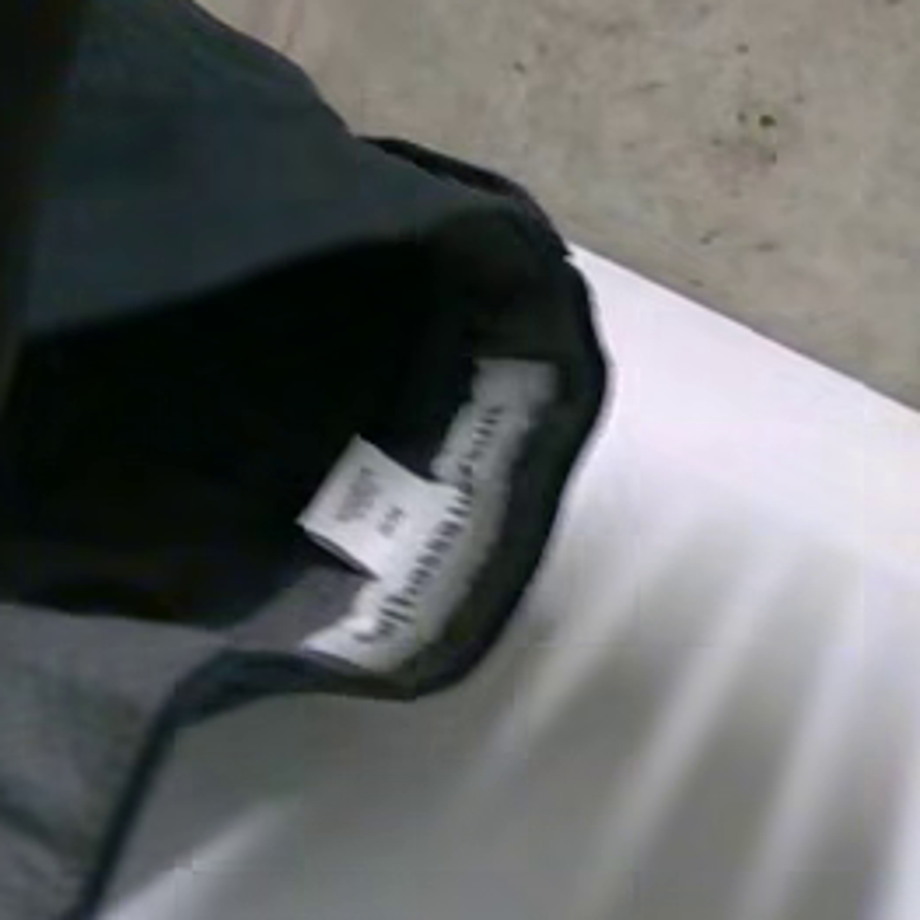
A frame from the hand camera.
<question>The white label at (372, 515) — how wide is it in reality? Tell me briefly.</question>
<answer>roughly 0.8 inches</answer>
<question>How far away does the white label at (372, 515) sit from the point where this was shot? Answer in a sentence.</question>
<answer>It's 9.5 inches away.</answer>
